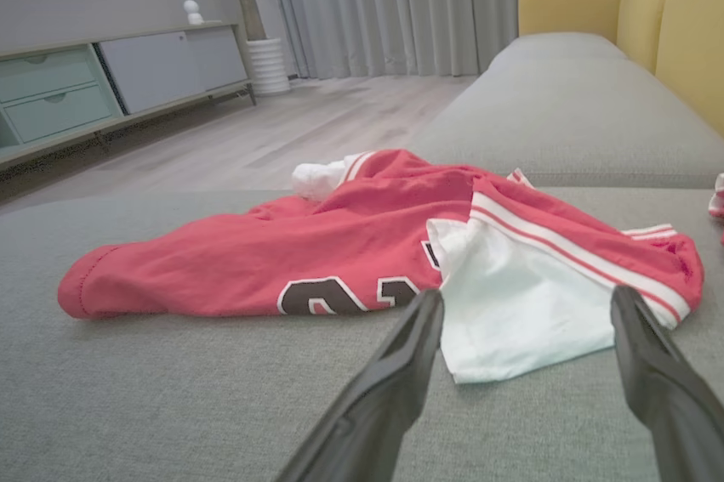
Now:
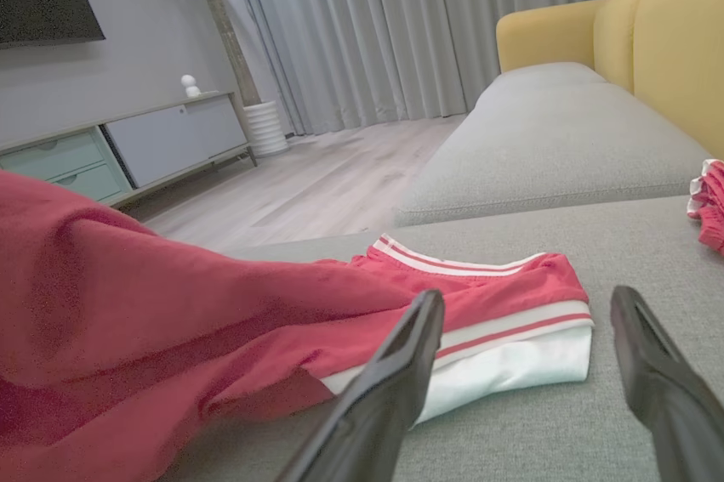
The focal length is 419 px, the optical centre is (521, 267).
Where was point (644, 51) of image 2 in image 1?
[672, 30]
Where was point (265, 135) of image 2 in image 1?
[266, 73]
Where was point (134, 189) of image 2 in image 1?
[125, 116]
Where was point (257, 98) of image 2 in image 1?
[262, 33]
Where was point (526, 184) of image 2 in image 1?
[534, 157]
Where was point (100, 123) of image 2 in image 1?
[94, 41]
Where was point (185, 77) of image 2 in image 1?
[189, 3]
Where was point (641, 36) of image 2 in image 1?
[670, 14]
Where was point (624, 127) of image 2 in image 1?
[644, 108]
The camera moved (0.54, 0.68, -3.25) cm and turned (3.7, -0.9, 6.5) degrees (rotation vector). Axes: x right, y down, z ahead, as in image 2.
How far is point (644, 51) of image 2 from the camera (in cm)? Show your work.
Same point in image 1: (672, 30)
Lens distortion: small
With the camera's turn undone = (672, 30) rotated by (-3.7, 0.9, -6.5) degrees = (649, 48)
Parallax in x = 649 - 644 = 5 px, too small to triangulate
Depth ≈ 129.9 cm
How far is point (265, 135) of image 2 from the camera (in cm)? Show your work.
Same point in image 1: (266, 73)
Lens distortion: small
With the camera's turn undone = (266, 73) rotated by (-3.7, 0.9, -6.5) degrees = (263, 135)
Parallax in x = 263 - 265 = -2 px, too small to triangulate
Depth ≈ 301.2 cm
